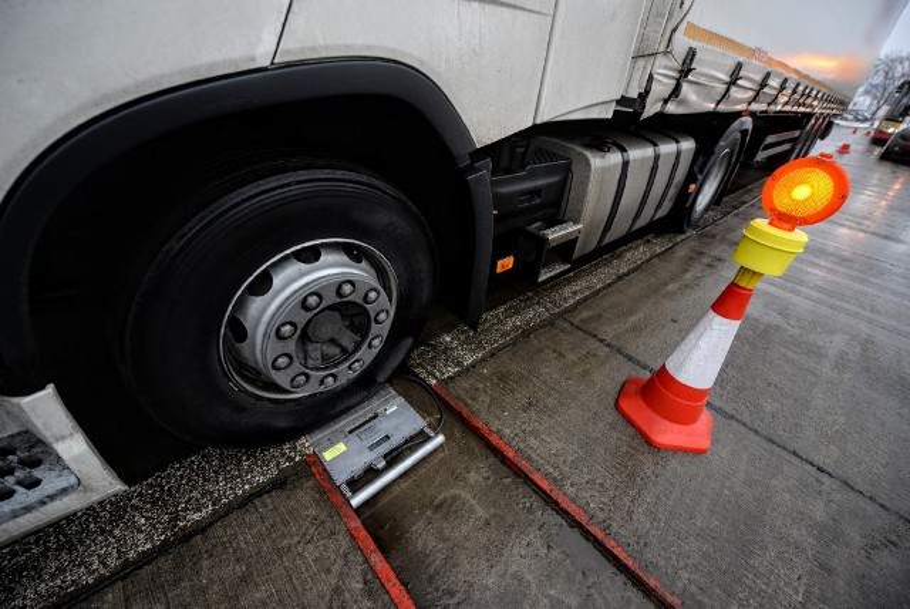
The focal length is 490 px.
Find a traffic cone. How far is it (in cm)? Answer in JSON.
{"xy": [718, 329], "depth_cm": 129.3}
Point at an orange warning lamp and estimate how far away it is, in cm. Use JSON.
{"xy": [805, 191], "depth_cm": 109.6}
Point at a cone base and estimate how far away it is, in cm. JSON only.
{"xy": [660, 424], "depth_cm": 139.8}
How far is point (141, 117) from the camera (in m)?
0.708
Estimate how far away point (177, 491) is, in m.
1.124
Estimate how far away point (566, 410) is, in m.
1.433
